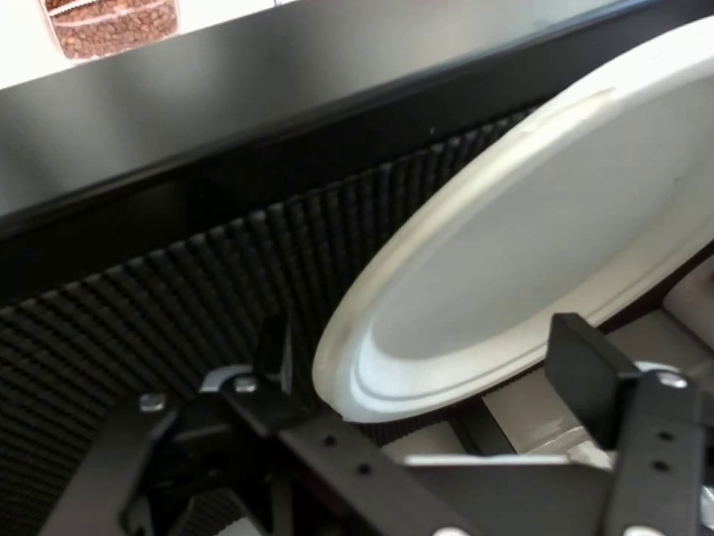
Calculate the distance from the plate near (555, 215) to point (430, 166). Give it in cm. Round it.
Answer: 6
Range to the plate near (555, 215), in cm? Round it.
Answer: 20
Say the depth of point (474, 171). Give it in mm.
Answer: 145
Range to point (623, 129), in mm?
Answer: 174
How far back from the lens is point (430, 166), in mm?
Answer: 158
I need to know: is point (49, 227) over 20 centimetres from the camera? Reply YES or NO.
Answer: NO
